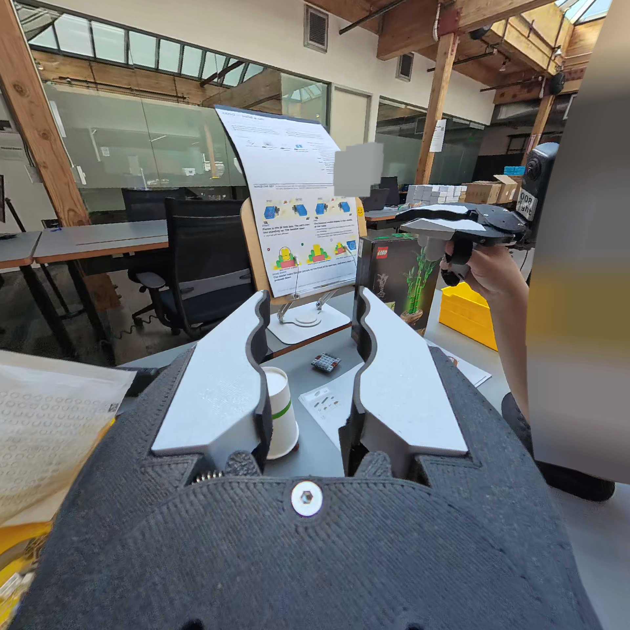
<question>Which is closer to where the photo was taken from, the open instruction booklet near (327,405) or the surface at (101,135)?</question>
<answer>The open instruction booklet near (327,405).</answer>
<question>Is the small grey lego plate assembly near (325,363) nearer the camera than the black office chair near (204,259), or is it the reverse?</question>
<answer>The small grey lego plate assembly.</answer>
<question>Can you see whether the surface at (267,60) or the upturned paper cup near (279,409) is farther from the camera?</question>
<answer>The surface at (267,60).</answer>
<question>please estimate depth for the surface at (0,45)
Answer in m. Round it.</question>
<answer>1.6 m.</answer>
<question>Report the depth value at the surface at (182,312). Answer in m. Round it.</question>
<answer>1.3 m.</answer>
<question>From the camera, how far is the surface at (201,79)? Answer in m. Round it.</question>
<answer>3.5 m.</answer>
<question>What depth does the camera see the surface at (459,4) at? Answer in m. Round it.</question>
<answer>3.5 m.</answer>
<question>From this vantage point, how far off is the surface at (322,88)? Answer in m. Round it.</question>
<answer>4.3 m.</answer>
